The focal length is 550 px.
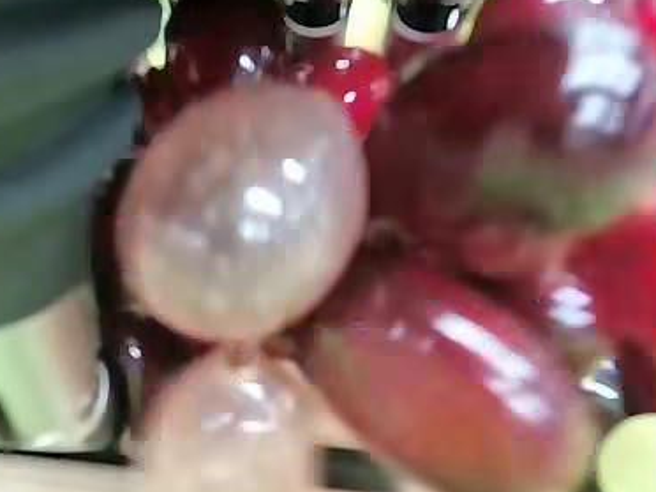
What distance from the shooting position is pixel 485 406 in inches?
2.72

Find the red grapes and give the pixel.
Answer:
[452, 351]

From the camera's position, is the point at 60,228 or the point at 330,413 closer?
the point at 60,228

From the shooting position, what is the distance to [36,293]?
6.3 cm

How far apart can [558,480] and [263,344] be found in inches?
1.58

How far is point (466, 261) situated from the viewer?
3.00 inches

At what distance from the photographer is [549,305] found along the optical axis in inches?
3.27

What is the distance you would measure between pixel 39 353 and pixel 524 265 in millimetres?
64

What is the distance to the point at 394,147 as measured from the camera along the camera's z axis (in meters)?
0.075

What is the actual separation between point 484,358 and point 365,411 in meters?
0.017

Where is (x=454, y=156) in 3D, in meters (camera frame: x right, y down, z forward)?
(0.014, -0.010, 0.070)

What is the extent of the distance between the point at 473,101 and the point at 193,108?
0.033 metres

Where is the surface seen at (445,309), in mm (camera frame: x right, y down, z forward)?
(14, 8, 72)

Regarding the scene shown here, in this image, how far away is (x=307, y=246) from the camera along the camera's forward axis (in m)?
0.066

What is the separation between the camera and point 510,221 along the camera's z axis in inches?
2.79

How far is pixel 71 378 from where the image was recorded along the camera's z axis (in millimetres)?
73
